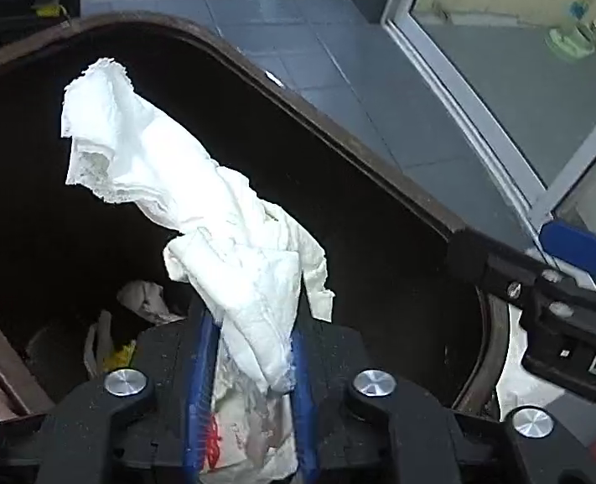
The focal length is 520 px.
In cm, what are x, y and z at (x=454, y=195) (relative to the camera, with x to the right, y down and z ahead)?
(38.3, -10.3, 121.6)

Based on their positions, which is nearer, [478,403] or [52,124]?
[478,403]

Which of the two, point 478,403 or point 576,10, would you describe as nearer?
point 478,403

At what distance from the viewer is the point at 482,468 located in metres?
0.07

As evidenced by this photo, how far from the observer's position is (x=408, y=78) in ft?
4.74

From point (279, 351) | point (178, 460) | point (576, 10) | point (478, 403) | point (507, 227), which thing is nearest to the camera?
point (178, 460)

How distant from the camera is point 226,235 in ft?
0.40

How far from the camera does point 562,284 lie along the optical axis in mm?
142

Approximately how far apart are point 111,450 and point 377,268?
24.9 cm

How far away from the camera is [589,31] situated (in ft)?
6.09

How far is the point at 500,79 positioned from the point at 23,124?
1.46 m

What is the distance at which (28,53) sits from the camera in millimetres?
250

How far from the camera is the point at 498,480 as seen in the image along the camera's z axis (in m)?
0.07

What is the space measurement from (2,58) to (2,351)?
0.17 metres

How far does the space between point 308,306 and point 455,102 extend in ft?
4.65

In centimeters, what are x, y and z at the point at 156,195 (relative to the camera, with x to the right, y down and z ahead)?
(-3.6, -1.1, 12.7)

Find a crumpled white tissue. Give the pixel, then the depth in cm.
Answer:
[193, 198], 12.8 cm

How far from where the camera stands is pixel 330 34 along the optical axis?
1501mm
